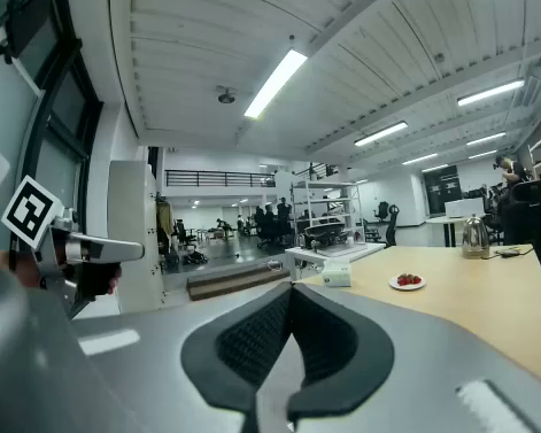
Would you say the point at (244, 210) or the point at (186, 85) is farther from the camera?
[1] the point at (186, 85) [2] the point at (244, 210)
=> [2] the point at (244, 210)
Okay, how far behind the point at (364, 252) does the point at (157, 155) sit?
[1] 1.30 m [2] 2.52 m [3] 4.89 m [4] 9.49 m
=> [3] 4.89 m
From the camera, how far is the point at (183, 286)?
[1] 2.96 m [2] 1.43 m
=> [1] 2.96 m
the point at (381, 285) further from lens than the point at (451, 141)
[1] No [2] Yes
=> [1] No
